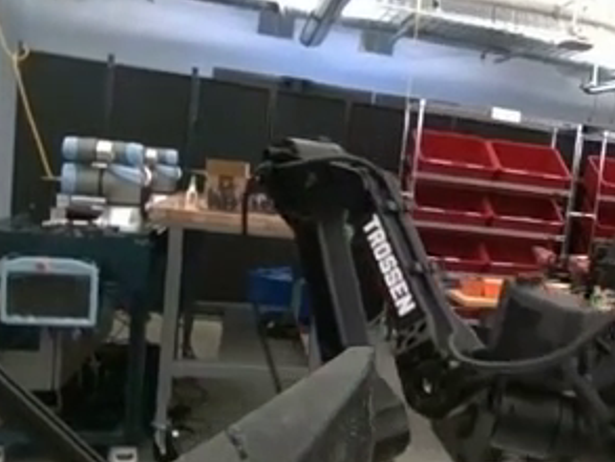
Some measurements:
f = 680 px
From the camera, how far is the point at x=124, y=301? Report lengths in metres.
2.6 metres

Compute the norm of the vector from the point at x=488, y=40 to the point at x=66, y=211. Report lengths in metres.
3.5 metres

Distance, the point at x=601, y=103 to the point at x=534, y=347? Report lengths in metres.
5.1 metres

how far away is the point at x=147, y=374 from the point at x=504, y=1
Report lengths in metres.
3.5 metres

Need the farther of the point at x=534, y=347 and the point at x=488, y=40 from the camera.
the point at x=488, y=40

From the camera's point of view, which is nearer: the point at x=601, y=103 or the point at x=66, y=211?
the point at x=66, y=211

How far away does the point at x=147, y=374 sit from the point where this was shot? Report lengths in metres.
2.9 metres

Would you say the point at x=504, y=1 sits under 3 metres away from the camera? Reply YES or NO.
NO

